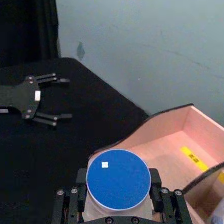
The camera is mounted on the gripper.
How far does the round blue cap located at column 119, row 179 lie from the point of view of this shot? Maybe 5.5 in.
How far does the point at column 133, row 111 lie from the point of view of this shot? Maybe 21.6 in.
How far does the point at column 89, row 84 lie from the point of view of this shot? Maybe 25.8 in.
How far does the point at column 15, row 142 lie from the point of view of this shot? Maybe 16.7 in.
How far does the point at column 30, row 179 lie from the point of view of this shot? Maybe 13.8 in.
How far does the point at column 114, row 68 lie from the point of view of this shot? Maybe 24.3 in.
